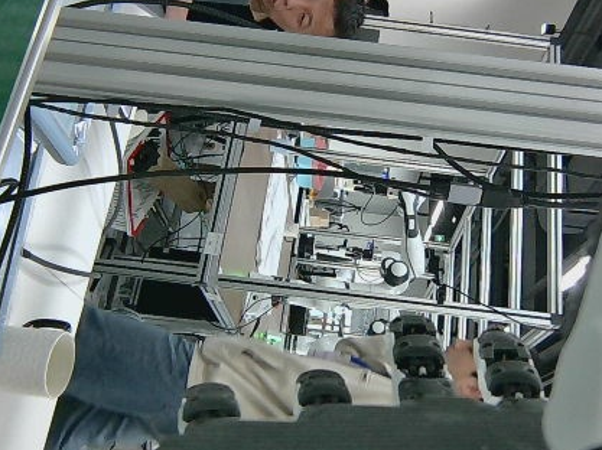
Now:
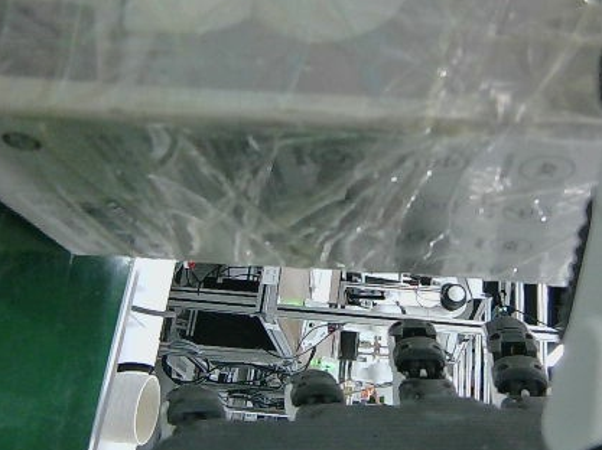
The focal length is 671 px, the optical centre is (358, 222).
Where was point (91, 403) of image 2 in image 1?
out of view
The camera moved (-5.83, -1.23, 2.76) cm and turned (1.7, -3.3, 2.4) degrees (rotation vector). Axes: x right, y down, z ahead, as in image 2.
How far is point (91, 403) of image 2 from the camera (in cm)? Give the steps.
Match in image 1: out of view, so can't triangulate
Depth by eye ~ 24.9 cm
